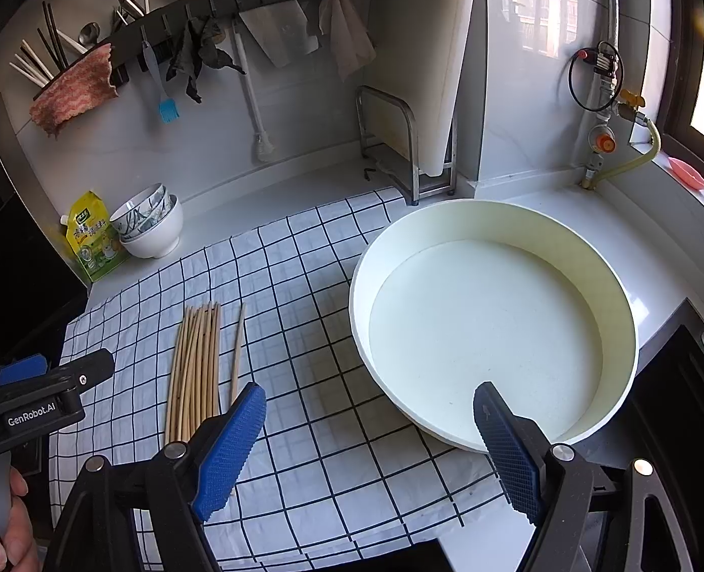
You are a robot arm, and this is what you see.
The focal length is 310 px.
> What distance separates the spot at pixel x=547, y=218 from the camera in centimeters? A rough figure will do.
Roughly 31 cm.
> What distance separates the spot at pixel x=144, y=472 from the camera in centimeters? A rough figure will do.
Roughly 6 cm.
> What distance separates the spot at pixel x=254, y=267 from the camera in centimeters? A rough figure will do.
Roughly 43 cm.
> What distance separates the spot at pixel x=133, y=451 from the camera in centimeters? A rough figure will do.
Roughly 27 cm.
